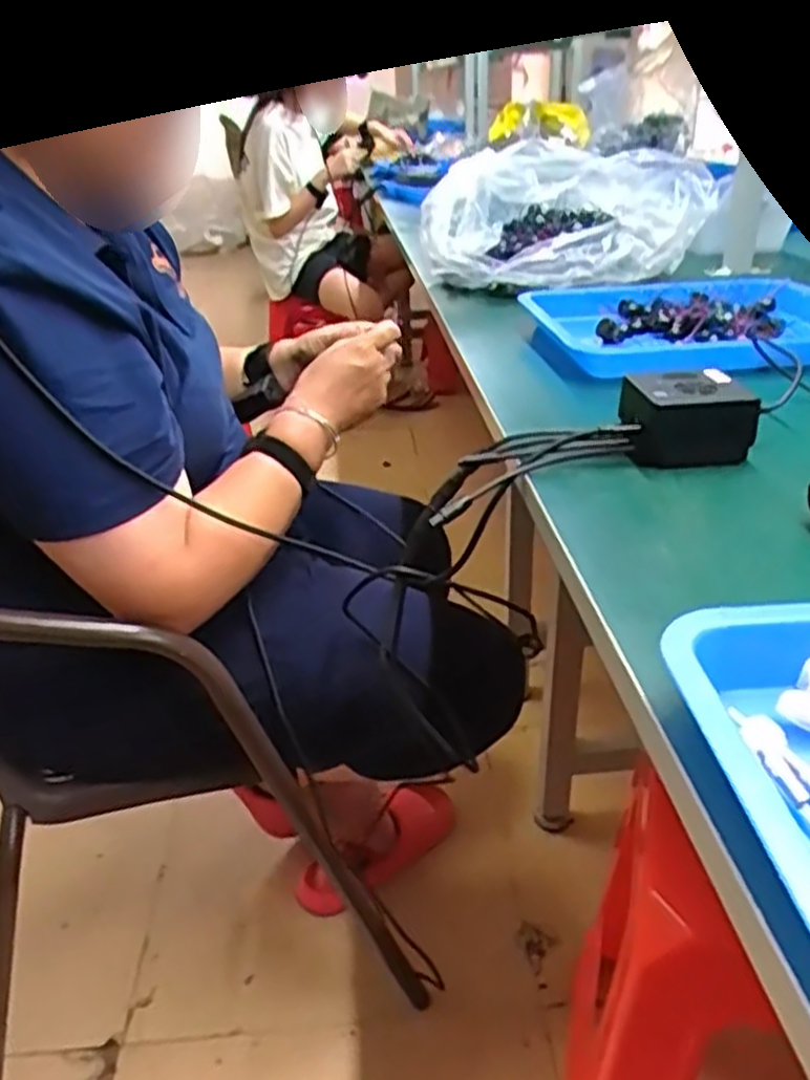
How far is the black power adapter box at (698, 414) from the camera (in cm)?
60.4
